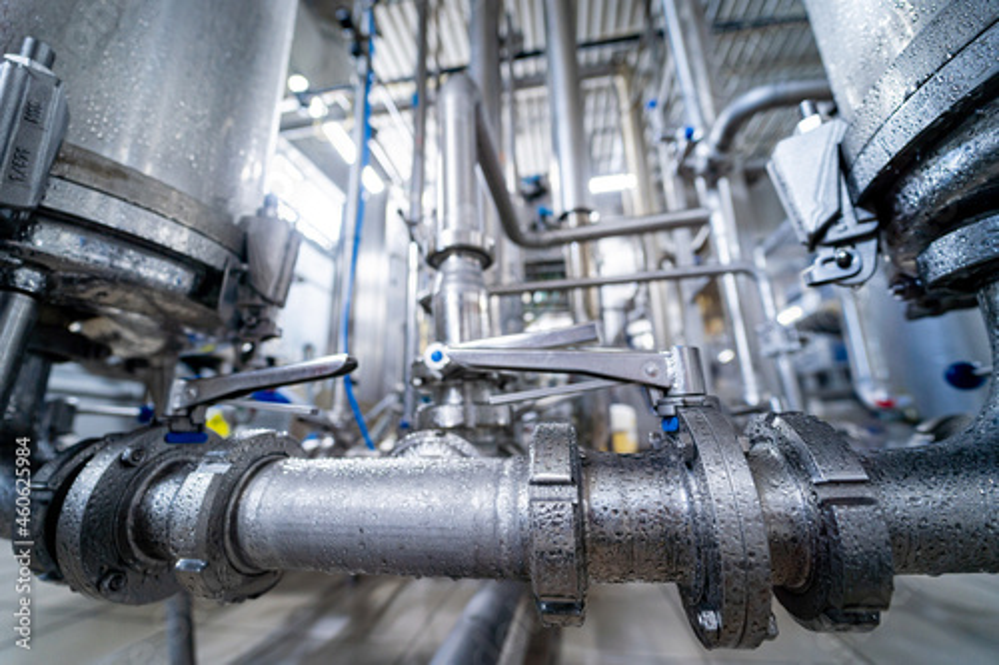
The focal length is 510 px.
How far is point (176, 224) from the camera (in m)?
0.505
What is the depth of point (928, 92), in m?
0.379
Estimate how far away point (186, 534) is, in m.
0.374
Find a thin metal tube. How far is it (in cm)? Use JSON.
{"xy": [624, 278], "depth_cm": 88.4}
